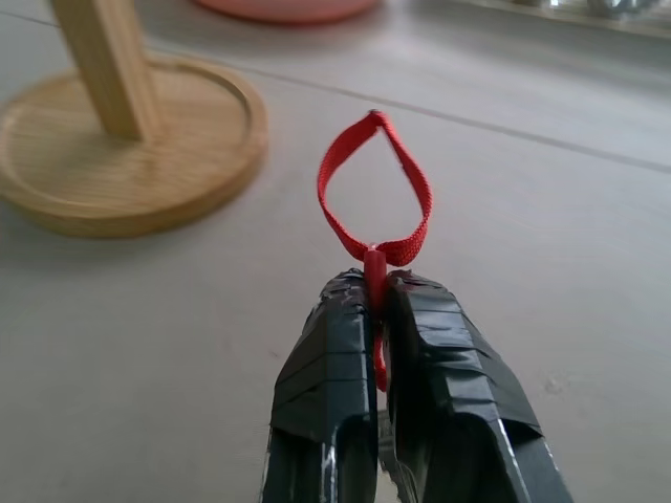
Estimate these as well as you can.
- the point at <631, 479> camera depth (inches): 5
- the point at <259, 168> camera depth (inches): 8
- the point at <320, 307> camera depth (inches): 3
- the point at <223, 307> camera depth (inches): 6
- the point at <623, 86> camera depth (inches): 12
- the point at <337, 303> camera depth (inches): 3
